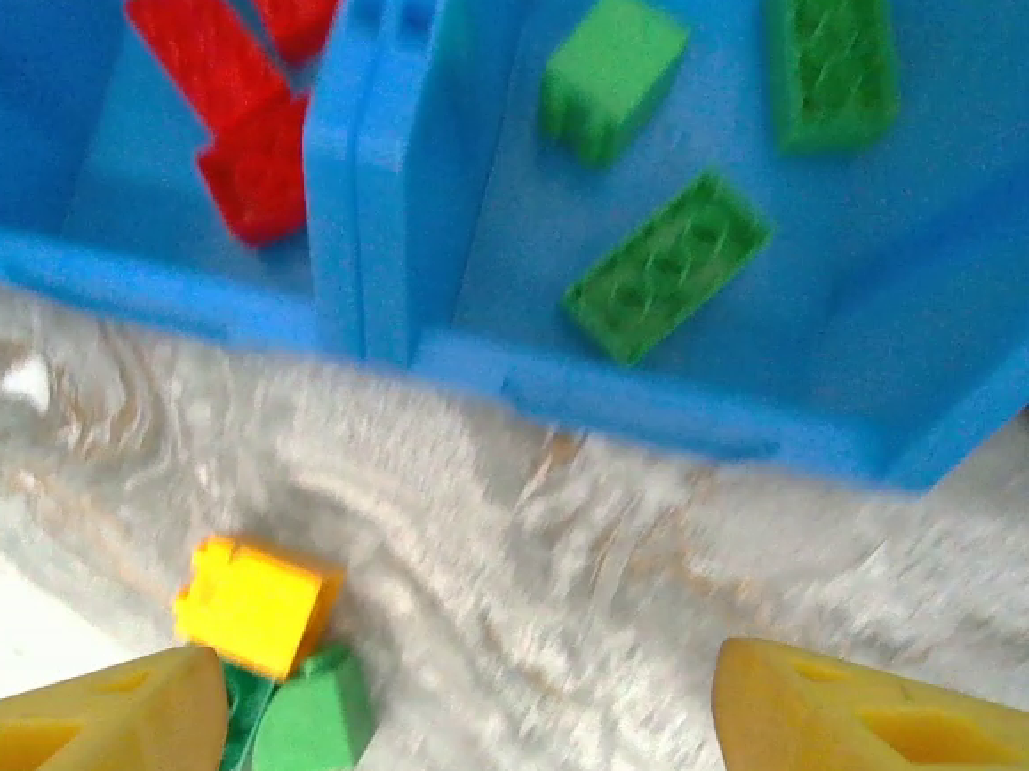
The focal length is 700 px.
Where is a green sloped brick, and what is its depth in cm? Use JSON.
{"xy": [315, 732], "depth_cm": 20.6}
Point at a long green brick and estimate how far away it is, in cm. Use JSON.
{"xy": [834, 59], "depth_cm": 22.9}
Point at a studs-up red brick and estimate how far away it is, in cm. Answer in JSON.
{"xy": [295, 15], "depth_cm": 24.3}
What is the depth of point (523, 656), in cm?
23.5
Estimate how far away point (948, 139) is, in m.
0.186
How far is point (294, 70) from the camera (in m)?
0.260
